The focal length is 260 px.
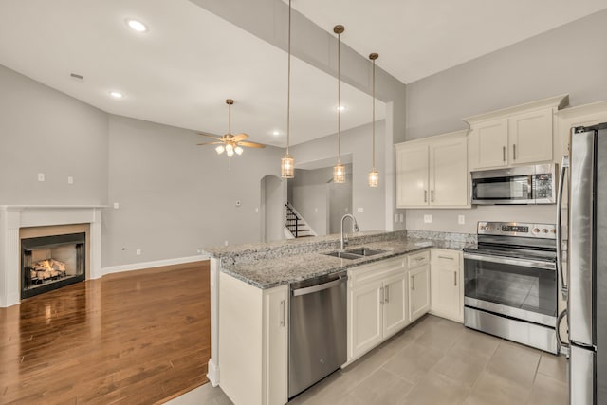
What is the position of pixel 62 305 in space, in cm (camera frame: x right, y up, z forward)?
(-337, -144, 358)

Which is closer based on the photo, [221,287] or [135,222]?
[221,287]

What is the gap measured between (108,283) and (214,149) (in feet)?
12.0

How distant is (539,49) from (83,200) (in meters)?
7.21

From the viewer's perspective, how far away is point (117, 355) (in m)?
2.41

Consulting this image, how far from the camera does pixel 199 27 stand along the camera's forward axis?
101 inches

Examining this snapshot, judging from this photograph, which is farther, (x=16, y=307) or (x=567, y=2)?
(x=16, y=307)

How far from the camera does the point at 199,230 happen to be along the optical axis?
6.33 m

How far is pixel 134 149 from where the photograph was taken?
17.7 feet

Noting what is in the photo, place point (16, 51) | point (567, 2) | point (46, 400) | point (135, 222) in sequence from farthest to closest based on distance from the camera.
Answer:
point (135, 222) → point (16, 51) → point (567, 2) → point (46, 400)

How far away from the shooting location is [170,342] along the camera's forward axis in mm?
2639

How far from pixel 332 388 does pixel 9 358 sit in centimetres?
293

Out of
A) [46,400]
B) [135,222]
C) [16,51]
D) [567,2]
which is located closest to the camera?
[46,400]

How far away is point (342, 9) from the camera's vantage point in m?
2.65

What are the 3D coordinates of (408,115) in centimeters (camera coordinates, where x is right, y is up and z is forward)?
(171, 142, 418)

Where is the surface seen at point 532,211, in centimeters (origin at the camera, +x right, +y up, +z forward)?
(263, -11, 294)

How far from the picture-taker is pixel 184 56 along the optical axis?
3.11 m

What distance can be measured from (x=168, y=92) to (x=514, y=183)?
4.94 m

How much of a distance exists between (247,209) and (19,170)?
4.38 metres

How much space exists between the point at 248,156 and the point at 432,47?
5.13m

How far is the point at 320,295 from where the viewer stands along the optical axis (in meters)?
1.91

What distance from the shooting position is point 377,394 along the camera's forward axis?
191cm

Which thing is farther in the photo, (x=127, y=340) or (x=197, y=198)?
(x=197, y=198)
